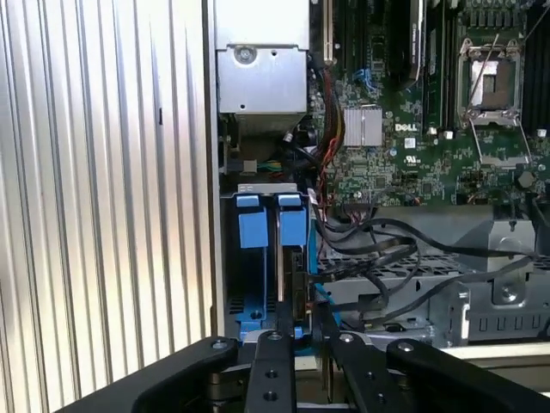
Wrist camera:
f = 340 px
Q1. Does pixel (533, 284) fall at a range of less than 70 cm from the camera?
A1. yes

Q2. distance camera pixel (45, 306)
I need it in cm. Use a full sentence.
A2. From where the picture was taken, pixel (45, 306) is about 38.8 cm away.

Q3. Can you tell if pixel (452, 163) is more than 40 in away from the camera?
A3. no

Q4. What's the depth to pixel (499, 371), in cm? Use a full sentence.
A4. Pixel (499, 371) has a depth from the camera of 27.2 cm.

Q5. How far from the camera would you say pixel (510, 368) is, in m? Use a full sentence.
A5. The depth of pixel (510, 368) is 0.273 m.

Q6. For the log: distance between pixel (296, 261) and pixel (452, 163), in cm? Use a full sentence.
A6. Between pixel (296, 261) and pixel (452, 163), the distance is 26.3 cm.

